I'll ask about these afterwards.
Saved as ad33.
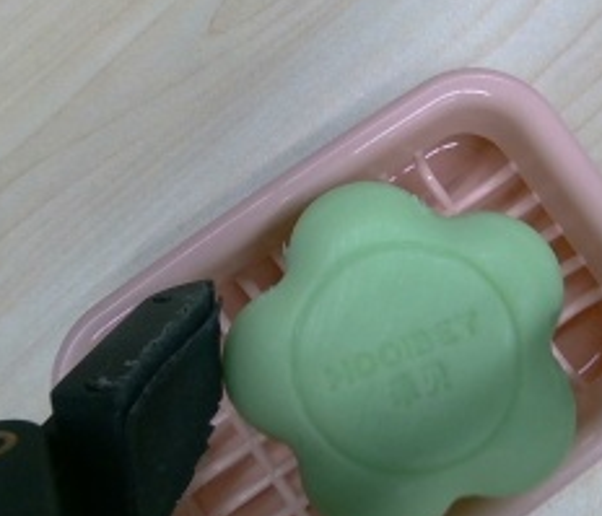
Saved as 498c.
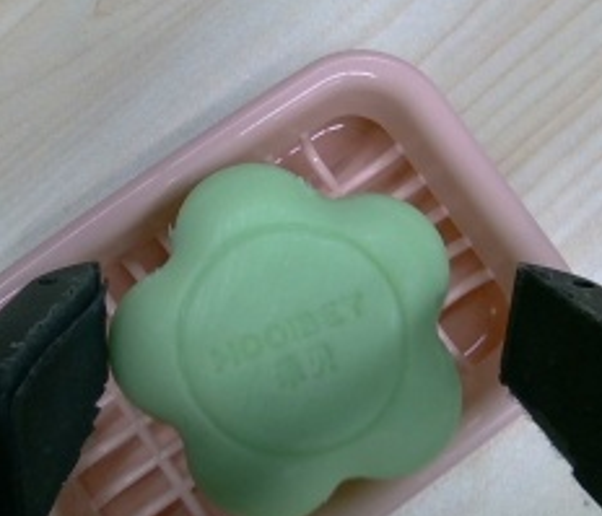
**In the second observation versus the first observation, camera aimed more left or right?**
right

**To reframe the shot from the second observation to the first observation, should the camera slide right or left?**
left

